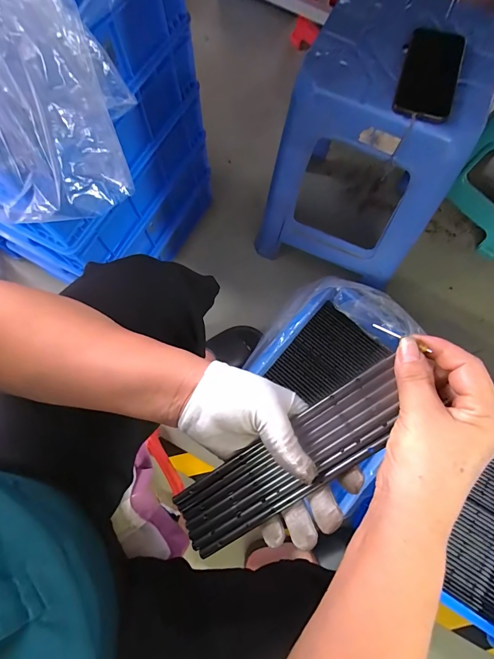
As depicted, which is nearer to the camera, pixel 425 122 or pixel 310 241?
pixel 425 122

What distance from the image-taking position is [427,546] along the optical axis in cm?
18.2

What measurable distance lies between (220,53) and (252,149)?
404mm

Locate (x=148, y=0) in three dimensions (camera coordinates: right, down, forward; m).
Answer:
(-0.123, -0.417, 0.440)

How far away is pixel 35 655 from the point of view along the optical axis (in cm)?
17.1

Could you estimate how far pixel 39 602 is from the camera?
0.627 feet

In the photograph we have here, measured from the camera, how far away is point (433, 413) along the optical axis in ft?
0.66

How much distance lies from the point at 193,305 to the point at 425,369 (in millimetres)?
289

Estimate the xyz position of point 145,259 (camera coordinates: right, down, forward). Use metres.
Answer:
(-0.110, -0.075, 0.367)

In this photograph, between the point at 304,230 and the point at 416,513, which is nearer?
the point at 416,513

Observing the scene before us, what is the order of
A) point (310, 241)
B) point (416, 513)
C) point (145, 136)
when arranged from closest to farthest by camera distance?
point (416, 513) → point (145, 136) → point (310, 241)

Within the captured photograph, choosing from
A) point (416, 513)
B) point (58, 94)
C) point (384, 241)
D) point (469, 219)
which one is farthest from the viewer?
point (469, 219)

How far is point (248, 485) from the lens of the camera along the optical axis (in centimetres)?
26.3

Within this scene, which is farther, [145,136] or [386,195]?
[386,195]

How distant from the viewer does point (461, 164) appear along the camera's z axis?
0.47 metres

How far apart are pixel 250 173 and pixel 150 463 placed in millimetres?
795

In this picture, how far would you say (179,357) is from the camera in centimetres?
27.3

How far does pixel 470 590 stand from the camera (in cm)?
58.6

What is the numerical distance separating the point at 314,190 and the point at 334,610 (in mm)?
928

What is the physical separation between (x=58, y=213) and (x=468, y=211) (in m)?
0.91

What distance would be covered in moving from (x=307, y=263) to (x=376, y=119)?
0.41m

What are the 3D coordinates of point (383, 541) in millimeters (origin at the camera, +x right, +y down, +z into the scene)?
(85, 132, 197)

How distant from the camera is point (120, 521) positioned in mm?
464
